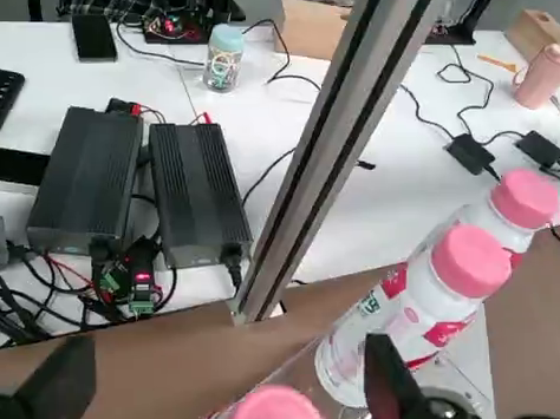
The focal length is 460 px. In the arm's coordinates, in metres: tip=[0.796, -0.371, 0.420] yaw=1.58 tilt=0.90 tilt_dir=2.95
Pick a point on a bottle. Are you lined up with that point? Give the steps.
Bottle: at (427, 302)
Going straight down, the gripper lands at: (201, 415)
Gap right in the picture ≈ 0.126 m
Gap up in the picture ≈ 0.067 m
Picture right, in the arm's axes = (cos(yaw), sin(yaw)) = (cos(1.58), sin(1.58)) = (-0.009, 1.000)
Picture up, in the arm's axes = (-sin(yaw), cos(yaw)) = (-1.000, -0.009)
Move = gap right × picture right + gap up × picture up = 0.126 × (-0.009, 1.000) + 0.067 × (-1.000, -0.009) = (-0.068, 0.125) m
Goal = tip + move = (0.796, -0.371) + (-0.068, 0.125) = (0.728, -0.246) m
Length of the move = √((-0.068)² + 0.125²) = 0.142 m
Lined up (within 0.02 m)? 0.142 ≥ 0.02, so no
